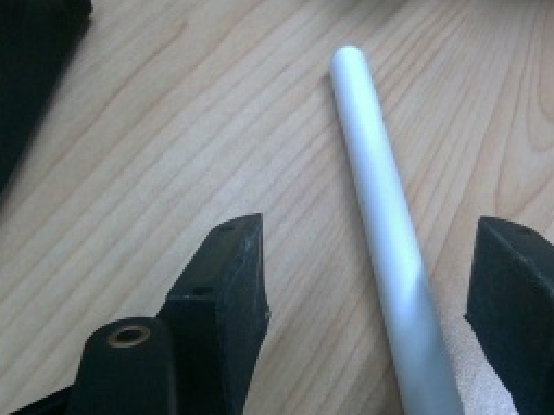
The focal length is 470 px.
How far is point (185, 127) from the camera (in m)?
0.148
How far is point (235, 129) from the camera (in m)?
0.148
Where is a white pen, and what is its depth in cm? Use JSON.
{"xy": [398, 263], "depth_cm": 11.8}
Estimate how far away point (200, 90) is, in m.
0.156
